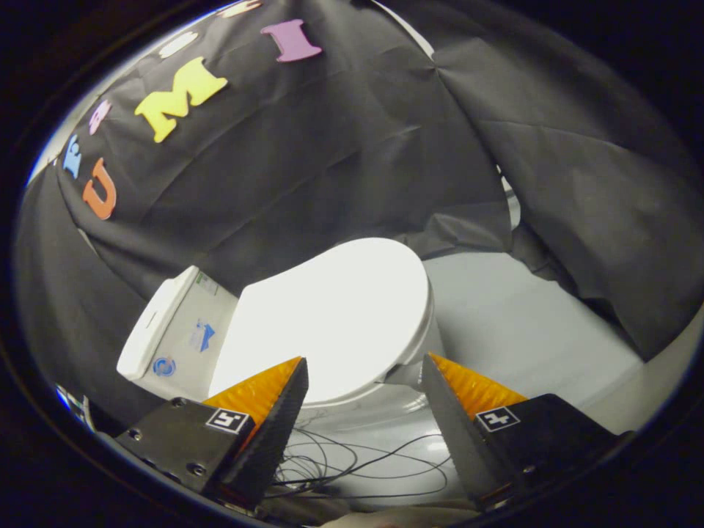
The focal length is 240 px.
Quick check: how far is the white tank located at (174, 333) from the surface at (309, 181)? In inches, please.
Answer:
approx. 24.5in
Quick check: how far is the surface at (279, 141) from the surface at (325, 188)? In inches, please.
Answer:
approx. 9.4in
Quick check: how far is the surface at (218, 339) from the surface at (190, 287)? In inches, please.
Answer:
approx. 6.5in
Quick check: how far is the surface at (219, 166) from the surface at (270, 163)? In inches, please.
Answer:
approx. 7.5in
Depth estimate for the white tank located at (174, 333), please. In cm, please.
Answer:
approx. 38.1cm
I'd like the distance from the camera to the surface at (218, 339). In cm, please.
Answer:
approx. 48.3cm
